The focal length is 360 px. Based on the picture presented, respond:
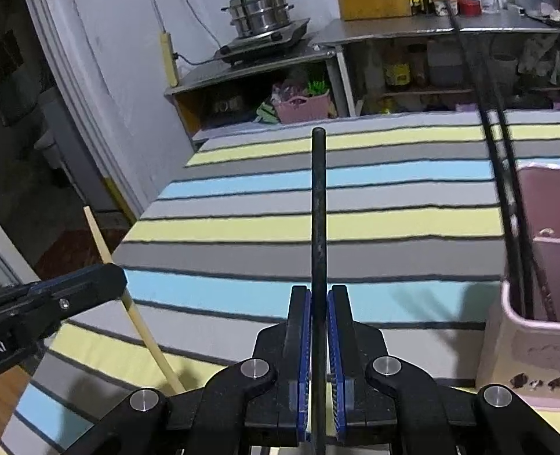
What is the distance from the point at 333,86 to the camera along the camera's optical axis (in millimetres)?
1219

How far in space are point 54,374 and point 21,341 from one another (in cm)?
33.5

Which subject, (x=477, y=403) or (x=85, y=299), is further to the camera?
(x=85, y=299)

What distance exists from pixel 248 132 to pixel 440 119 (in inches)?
14.62

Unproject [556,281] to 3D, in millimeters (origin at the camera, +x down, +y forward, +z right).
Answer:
(35, 162, 161)

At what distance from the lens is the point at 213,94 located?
1555 mm

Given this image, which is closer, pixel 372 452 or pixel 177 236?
pixel 372 452

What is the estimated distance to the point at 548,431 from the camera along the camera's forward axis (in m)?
0.048

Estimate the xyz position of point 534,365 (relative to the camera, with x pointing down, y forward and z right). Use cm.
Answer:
(8.6, 16.1, 14.8)

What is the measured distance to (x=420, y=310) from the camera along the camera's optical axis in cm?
28.9

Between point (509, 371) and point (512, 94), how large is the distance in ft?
4.544

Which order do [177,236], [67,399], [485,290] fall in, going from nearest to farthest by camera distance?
1. [485,290]
2. [67,399]
3. [177,236]

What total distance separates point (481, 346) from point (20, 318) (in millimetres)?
302

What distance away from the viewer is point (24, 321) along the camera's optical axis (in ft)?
0.372

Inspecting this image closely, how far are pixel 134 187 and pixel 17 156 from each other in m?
2.277

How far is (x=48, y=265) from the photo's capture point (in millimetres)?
1956

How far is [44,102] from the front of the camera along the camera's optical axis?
5.388ft

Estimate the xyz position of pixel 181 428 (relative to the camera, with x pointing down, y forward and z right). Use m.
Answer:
(0.044, 0.068, -0.022)

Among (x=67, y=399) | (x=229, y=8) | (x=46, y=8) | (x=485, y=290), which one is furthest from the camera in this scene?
(x=229, y=8)

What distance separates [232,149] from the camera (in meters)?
0.662

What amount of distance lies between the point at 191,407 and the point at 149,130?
58.26 inches

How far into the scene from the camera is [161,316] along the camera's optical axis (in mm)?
382

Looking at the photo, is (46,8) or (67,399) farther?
(46,8)
